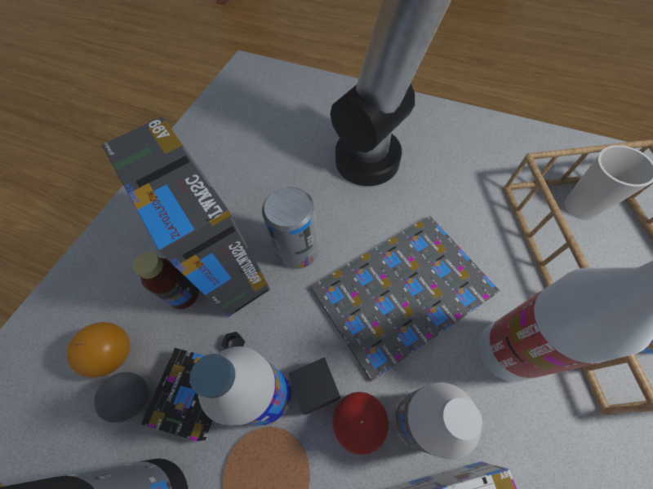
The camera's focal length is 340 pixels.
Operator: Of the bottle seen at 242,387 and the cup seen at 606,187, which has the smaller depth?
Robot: the bottle
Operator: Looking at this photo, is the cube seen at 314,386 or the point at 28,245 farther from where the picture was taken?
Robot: the point at 28,245
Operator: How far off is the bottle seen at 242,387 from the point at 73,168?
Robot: around 168.4 centimeters
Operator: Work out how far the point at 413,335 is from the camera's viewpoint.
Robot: around 45.4 centimeters
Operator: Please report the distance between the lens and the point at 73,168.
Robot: around 150.6 centimeters
